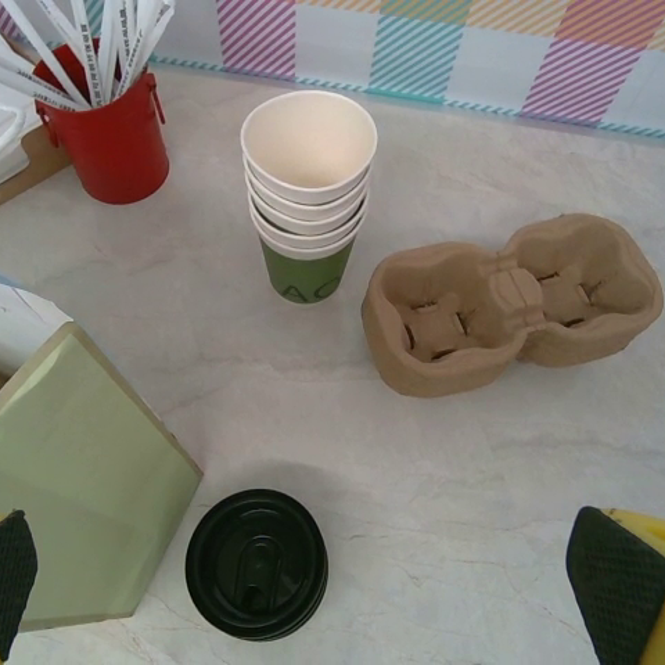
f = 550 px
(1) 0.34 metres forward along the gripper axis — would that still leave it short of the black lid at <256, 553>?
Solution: No.
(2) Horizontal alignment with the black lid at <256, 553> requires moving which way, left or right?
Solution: The answer is left.
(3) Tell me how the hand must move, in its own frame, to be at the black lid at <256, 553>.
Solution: The gripper should go 0.025 metres to the left, 0.217 metres down and 0.191 metres forward.
